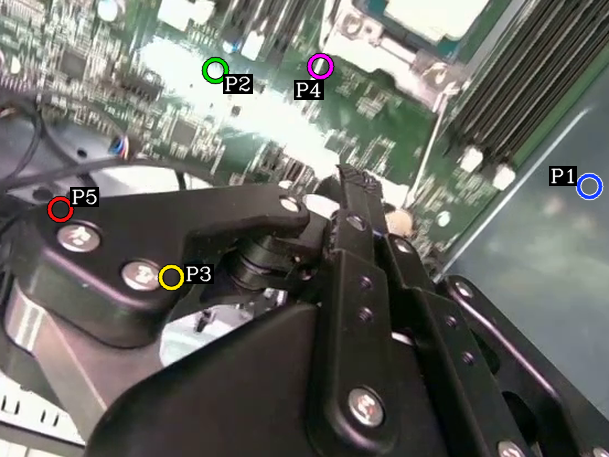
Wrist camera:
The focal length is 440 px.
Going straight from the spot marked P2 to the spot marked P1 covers 0.175 m.
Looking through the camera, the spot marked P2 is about 0.207 m away.
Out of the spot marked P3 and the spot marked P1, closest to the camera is the spot marked P3.
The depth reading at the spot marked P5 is 0.073 m.
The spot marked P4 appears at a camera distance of 0.203 m.
